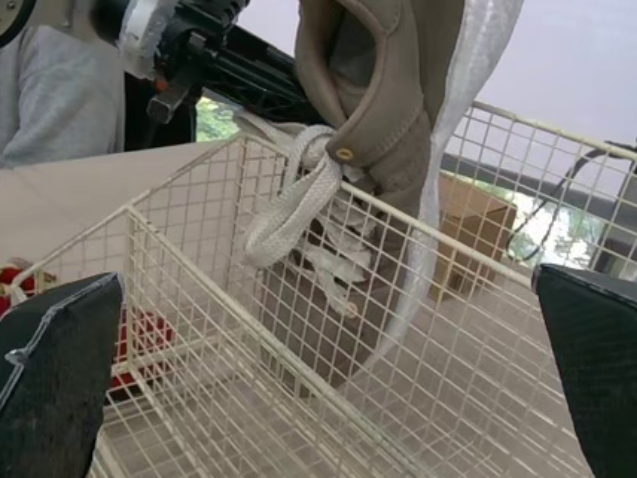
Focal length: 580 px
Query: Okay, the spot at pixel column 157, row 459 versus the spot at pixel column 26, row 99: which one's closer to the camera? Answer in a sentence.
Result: It looks like the spot at pixel column 157, row 459 is nearer.
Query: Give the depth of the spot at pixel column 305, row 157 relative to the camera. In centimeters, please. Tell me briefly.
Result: About 26.6 cm from the camera.
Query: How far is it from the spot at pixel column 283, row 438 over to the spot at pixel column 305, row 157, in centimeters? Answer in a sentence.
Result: The distance is about 18.4 cm.
